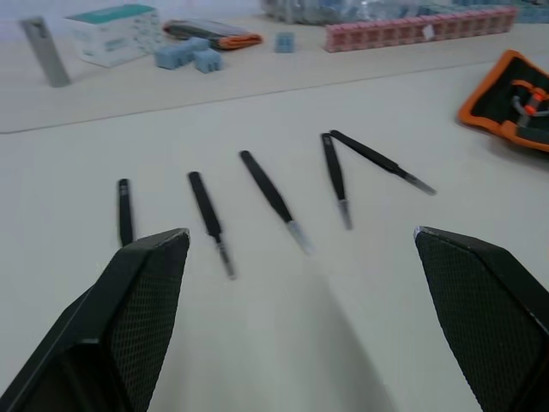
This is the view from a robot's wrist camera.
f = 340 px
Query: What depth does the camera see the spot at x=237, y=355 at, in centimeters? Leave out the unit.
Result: 14
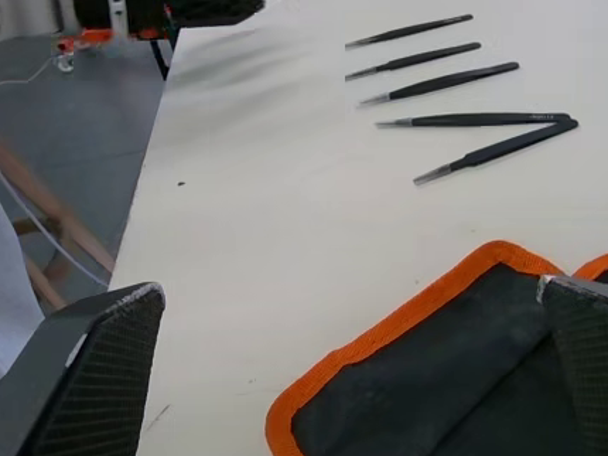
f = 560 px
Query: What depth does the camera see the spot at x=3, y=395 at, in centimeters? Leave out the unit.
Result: 6
